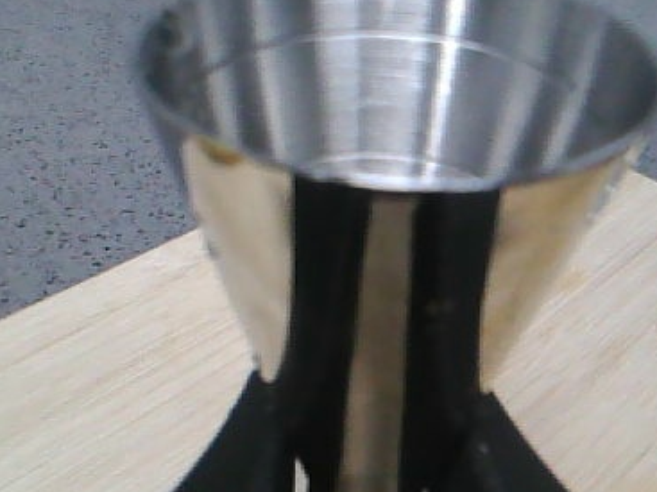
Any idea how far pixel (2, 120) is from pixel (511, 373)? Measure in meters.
0.235 m
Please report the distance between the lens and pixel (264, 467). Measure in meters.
0.086 m
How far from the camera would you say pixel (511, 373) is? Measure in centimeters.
22.5 cm
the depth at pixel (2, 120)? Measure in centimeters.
35.7 cm
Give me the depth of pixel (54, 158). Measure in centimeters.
33.5 cm
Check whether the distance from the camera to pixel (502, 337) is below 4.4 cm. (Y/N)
N
